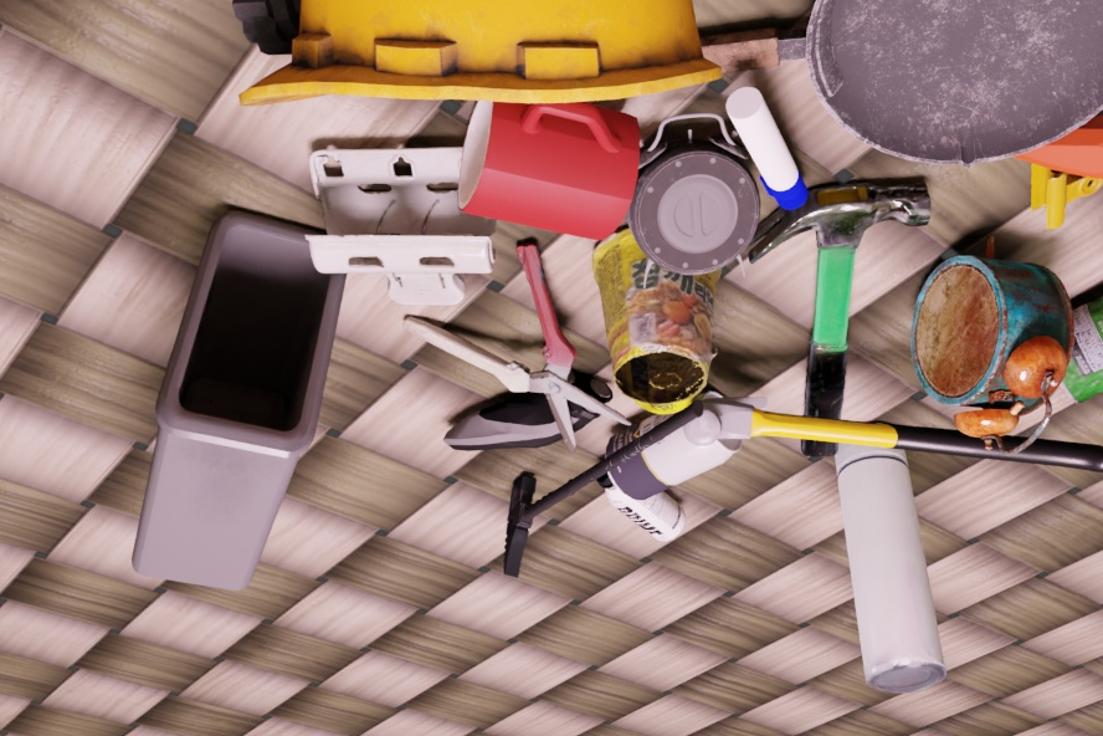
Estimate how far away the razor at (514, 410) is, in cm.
98.3
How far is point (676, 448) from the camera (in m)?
0.97
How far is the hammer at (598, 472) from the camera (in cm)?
95.3
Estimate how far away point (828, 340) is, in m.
0.91
